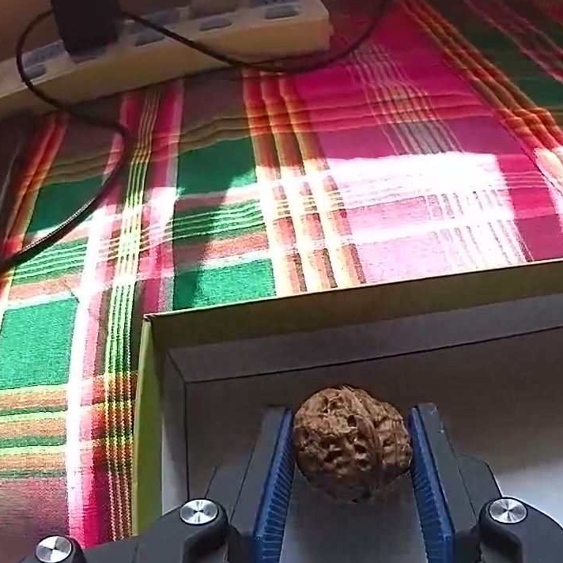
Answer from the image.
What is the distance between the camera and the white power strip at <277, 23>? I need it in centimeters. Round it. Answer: 26 cm.
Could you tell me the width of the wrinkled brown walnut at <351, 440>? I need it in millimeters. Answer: 27 mm.
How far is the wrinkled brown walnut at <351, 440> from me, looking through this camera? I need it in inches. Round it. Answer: 4 in.
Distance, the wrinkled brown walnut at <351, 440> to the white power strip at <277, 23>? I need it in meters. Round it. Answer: 0.25 m.
